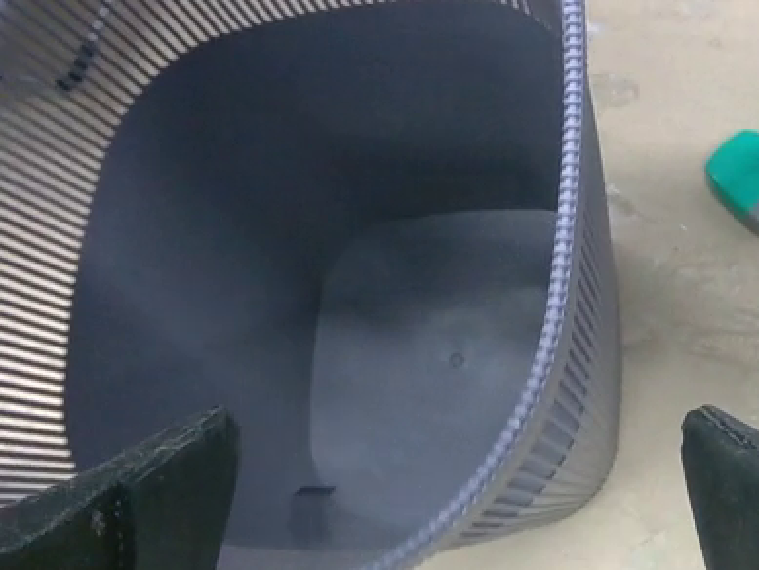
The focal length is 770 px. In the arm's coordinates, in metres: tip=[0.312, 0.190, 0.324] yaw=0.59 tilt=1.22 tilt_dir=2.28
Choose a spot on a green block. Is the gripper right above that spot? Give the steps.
Green block: at (758, 180)
Where the gripper would land: (638, 531)
Gap right in the picture ≈ 0.084 m
Gap up in the picture ≈ 0.189 m
Picture right, in the arm's axes = (cos(yaw), sin(yaw)) = (cos(0.59), sin(0.59)) = (0.831, 0.556)
Picture up, in the arm's axes = (-sin(yaw), cos(yaw)) = (-0.556, 0.831)
Move = gap right · picture right + gap up · picture up = 0.084 · (0.831, 0.556) + 0.189 · (-0.556, 0.831) = (-0.035, 0.204) m
Target = tip + move = (0.312, 0.190) + (-0.035, 0.204) = (0.277, 0.394) m
Length of the move = √((-0.035)² + 0.204²) = 0.207 m
Lined up (within 0.02 m)? 0.207 ≥ 0.02, so no
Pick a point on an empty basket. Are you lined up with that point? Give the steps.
Empty basket: at (375, 313)
Where the gripper would land: (638, 531)
Gap right in the picture ≈ -0.146 m
Gap up in the picture ≈ 0.133 m
Picture right, in the arm's axes = (cos(yaw), sin(yaw)) = (cos(0.59), sin(0.59)) = (0.831, 0.556)
Picture up, in the arm's axes = (-sin(yaw), cos(yaw)) = (-0.556, 0.831)
Move = gap right · picture right + gap up · picture up = -0.146 · (0.831, 0.556) + 0.133 · (-0.556, 0.831) = (-0.195, 0.029) m
Target = tip + move = (0.312, 0.190) + (-0.195, 0.029) = (0.117, 0.219) m
Length of the move = √((-0.195)² + 0.029²) = 0.197 m
Lined up (within 0.02 m)? 0.197 ≥ 0.02, so no
